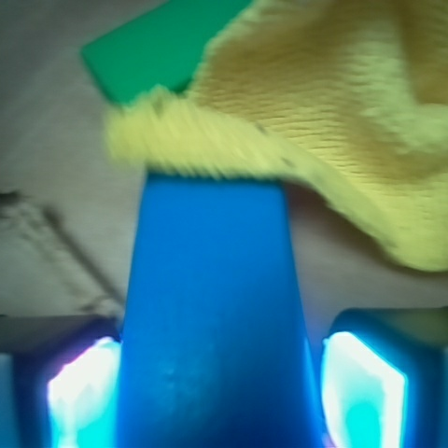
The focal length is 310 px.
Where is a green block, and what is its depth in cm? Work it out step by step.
Pixel: (156, 49)
Endpoints: (98, 85), (236, 15)
Apparent size = √((236 - 98)² + (85 - 15)²) = 155 px
Real size ≈ 4.2 cm
Depth = focal length · real size / apparent size = 310 · 4.2 / 155 = 8.4 cm
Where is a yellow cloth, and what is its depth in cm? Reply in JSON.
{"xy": [388, 105], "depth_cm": 6.3}
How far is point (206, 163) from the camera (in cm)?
6.1
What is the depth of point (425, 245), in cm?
6.8
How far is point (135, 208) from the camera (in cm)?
7.7
